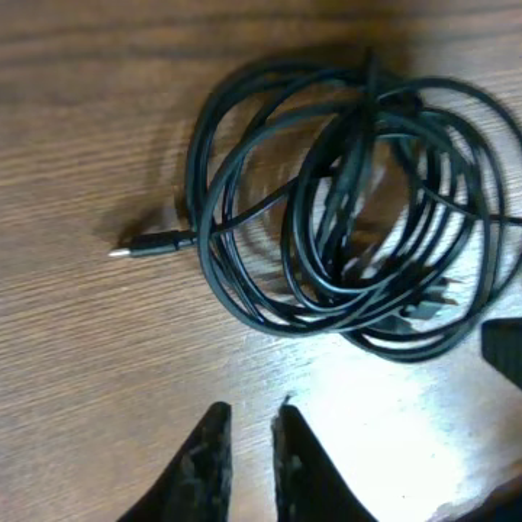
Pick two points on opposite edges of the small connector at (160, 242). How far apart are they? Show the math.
Real size ≈ 2.8 cm
Edges: (114, 250), (194, 238)
Apparent size = √((194 - 114)² + (250 - 238)²) = 81 px
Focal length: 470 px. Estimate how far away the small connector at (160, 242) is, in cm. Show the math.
Depth = focal length · real size / apparent size = 470 · 2.8 / 81 = 16.2 cm
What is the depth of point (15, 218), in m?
0.146
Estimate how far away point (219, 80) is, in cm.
15.1
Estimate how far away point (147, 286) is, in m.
0.171
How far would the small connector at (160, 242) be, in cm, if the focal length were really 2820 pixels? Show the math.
Depth = focal length · real size / apparent size = 2820 · 2.8 / 81 = 97.5 cm
